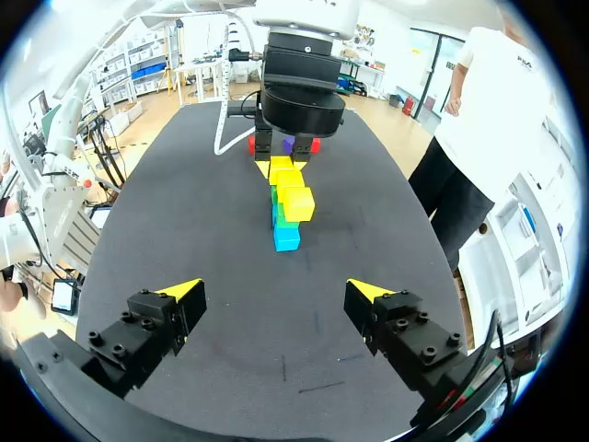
From the viewpoint of this photo, the spot at pixel (314, 83) is 0.143 meters away.
Measured point to point, the spot at pixel (257, 310) and the spot at pixel (314, 83) are 0.255 meters apart.
Measured from the camera, the spot at pixel (343, 357) is 0.184 meters away.
Along the optical axis, the spot at pixel (375, 216) lies beyond the spot at pixel (257, 310) by 0.109 meters.
The depth of the spot at pixel (409, 300) is 0.063 meters.
As for the spot at pixel (367, 323) and the spot at pixel (216, 320), the farther away is the spot at pixel (216, 320).
The 3D distance between the spot at pixel (409, 300) and the spot at pixel (216, 320) comes to 0.217 meters.
Measured point to point, the spot at pixel (343, 357) and the spot at pixel (375, 216) are 0.244 meters apart.
